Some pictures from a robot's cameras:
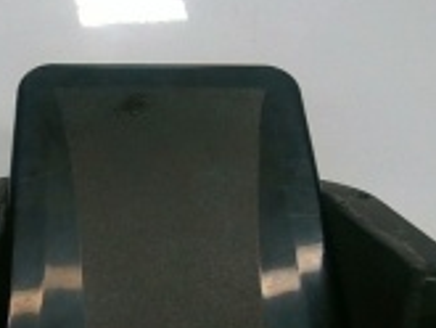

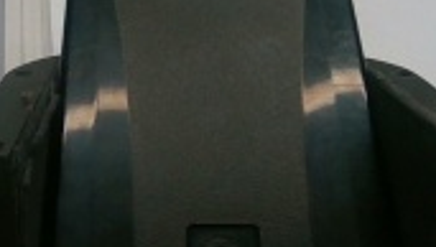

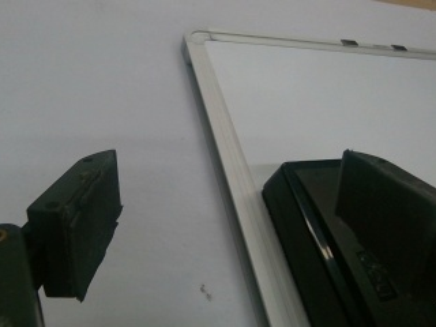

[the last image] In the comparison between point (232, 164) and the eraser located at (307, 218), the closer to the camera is the eraser located at (307, 218).
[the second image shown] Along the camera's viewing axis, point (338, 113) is 85mm out.
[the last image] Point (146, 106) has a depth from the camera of 210mm.
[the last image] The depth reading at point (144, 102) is 212mm.
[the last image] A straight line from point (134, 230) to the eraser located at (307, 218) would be 88mm long.
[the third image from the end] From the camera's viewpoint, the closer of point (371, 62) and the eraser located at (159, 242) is the eraser located at (159, 242).
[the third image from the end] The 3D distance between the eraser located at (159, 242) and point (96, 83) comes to 30mm.
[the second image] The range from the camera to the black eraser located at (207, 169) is 78mm.
